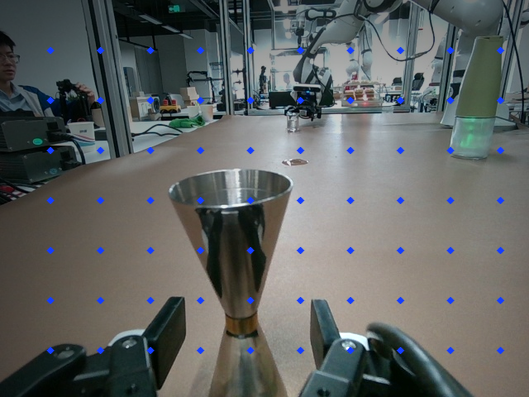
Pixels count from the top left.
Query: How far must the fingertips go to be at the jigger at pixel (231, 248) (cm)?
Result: 7.1 cm.
